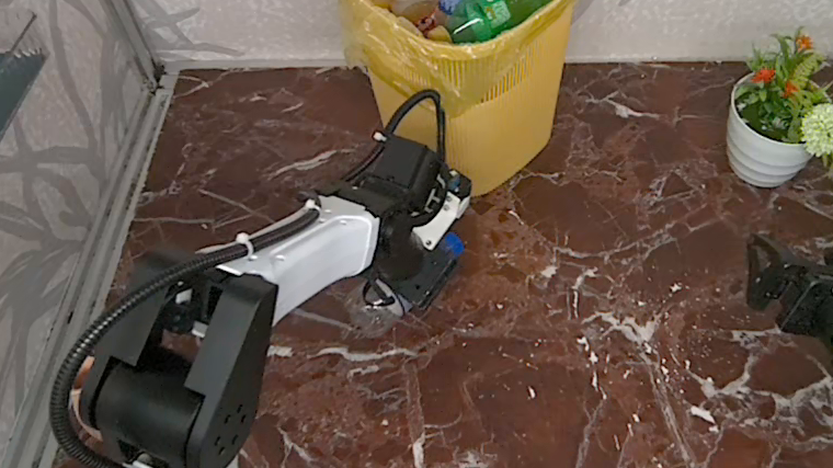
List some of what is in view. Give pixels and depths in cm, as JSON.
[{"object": "white flower pot", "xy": [765, 160], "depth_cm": 102.9}, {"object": "artificial green flowering plant", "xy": [786, 98], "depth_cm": 99.1}]
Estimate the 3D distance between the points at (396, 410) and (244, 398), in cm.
40.9
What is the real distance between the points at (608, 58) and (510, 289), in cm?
43.4
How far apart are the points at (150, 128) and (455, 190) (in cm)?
55.2
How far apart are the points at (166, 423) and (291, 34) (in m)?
0.82
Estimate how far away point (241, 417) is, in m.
0.52
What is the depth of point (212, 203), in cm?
108.0
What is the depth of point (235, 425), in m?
0.51
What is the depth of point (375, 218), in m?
0.69
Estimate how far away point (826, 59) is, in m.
1.24
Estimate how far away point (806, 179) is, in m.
1.09
